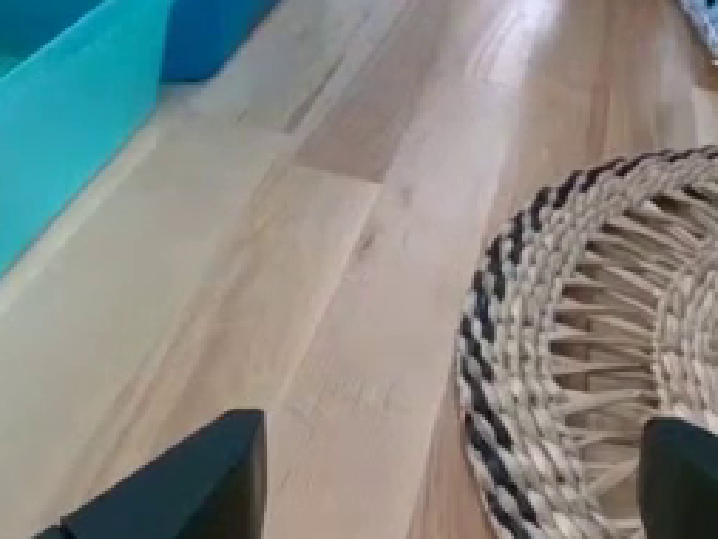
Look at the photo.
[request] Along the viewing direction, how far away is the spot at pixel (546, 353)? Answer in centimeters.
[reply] 29.1
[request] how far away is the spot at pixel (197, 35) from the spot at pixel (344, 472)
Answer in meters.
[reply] 0.234
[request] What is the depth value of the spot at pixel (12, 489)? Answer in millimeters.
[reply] 231
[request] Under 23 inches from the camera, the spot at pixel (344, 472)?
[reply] Yep.
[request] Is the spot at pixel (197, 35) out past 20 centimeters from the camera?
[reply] Yep.
